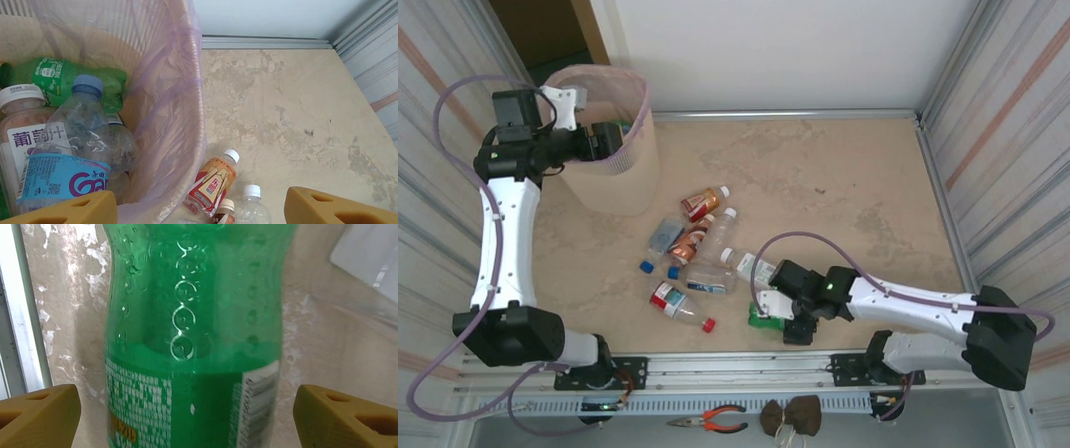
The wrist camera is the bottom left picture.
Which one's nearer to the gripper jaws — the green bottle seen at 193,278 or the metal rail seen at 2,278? green bottle
